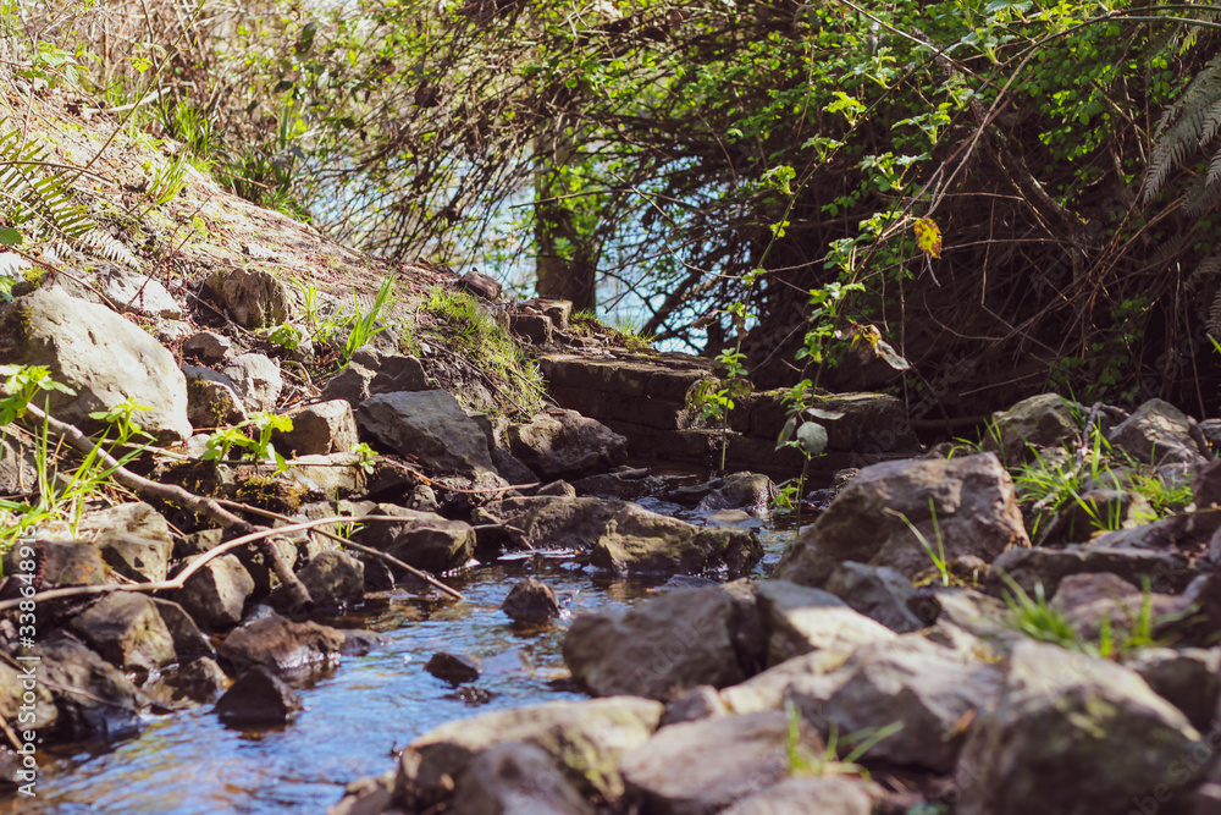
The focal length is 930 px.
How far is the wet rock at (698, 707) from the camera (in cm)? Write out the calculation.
Endpoints: (660, 722), (727, 710)
Actual size ≈ 15.6 cm
Apparent size = √((727 - 660)² + (722 - 710)²) = 68 px
Depth = focal length × actual size / apparent size = 930 × 15.6 / 68 = 213.4 cm
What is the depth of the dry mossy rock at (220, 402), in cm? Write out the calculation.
Endpoints: (187, 410), (246, 410)
Actual size ≈ 29.0 cm
Apparent size = 246 - 187 = 59 px
Depth = focal length × actual size / apparent size = 930 × 29.0 / 59 = 457.1 cm
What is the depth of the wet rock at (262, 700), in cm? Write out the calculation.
Endpoints: (229, 724), (278, 678)
Actual size ≈ 19.4 cm
Apparent size = √((278 - 229)² + (724 - 678)²) = 67 px
Depth = focal length × actual size / apparent size = 930 × 19.4 / 67 = 269.3 cm
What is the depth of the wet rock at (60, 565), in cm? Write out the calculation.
Endpoints: (3, 565), (104, 565)
Actual size ≈ 33.0 cm
Apparent size = 104 - 3 = 101 px
Depth = focal length × actual size / apparent size = 930 × 33.0 / 101 = 303.9 cm
